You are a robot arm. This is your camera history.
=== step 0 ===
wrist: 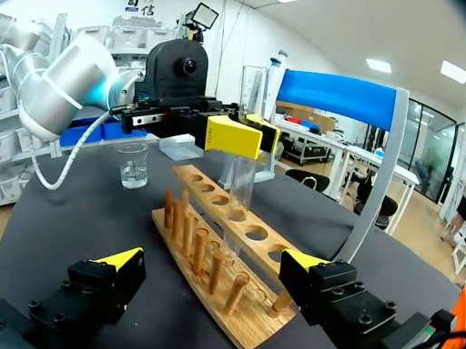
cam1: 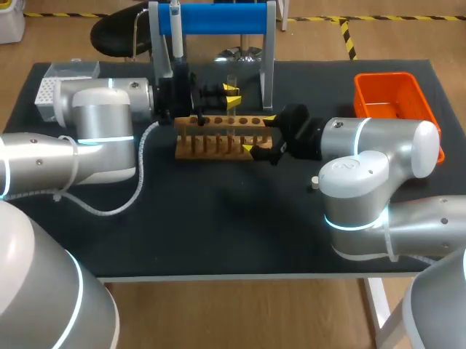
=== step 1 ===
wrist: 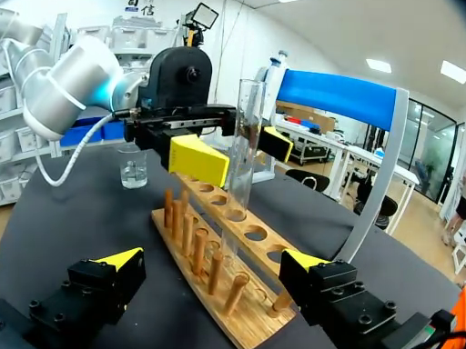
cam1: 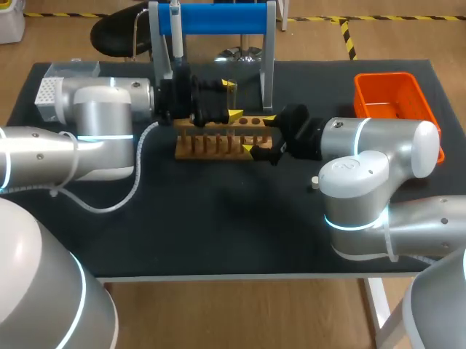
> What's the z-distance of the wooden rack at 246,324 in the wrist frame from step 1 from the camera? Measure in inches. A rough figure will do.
approximately 5 in
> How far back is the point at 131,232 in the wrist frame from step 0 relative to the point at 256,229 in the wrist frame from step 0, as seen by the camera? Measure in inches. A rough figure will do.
approximately 3 in
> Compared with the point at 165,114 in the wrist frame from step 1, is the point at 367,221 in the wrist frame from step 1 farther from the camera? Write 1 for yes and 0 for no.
1
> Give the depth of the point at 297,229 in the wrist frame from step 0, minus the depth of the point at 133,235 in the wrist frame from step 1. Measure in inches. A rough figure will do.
3 in
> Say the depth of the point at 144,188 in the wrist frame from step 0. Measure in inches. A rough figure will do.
approximately 15 in
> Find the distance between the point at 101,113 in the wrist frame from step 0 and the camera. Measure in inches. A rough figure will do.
approximately 68 in
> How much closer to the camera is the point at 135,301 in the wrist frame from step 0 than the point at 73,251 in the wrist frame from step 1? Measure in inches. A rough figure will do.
1 in
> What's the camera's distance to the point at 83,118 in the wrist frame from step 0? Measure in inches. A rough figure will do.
approximately 64 in
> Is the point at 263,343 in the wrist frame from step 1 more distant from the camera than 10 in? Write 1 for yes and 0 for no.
0
